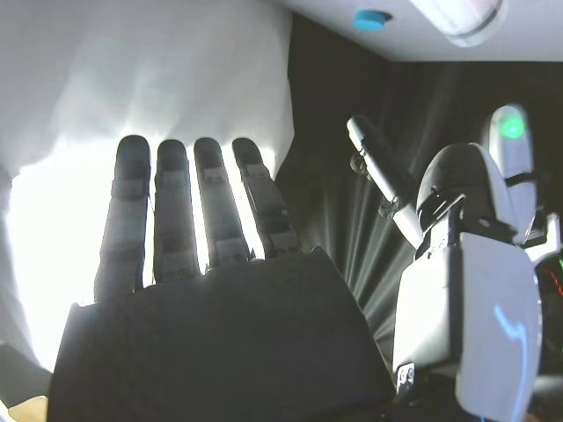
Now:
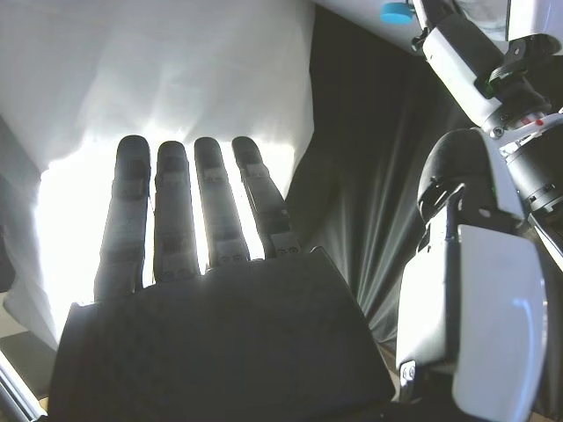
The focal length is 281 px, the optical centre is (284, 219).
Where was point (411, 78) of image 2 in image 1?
[388, 82]
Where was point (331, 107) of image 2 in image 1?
[311, 111]
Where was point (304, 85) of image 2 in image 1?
[283, 89]
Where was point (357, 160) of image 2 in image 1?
[339, 163]
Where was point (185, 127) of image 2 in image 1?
[161, 131]
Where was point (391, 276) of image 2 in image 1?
[375, 277]
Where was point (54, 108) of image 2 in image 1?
[25, 112]
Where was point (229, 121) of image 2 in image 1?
[207, 125]
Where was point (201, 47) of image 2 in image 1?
[176, 52]
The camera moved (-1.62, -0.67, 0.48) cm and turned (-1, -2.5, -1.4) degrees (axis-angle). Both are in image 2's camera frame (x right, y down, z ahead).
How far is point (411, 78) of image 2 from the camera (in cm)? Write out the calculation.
In image 1: (388, 82)
Lens distortion: small
Without the rotation = (388, 82) rotated by (1, 2.5, 1.4) degrees = (407, 76)
Disparity in x = 407 − 411 = -4 px, too small to triangulate
Estimated depth ≈ 105.0 cm
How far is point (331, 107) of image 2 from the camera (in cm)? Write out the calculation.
In image 1: (311, 111)
Lens distortion: small
Without the rotation = (311, 111) rotated by (1, 2.5, 1.4) degrees = (326, 106)
Disparity in x = 326 − 331 = -5 px, too small to triangulate
Estimated depth ≈ 103.6 cm
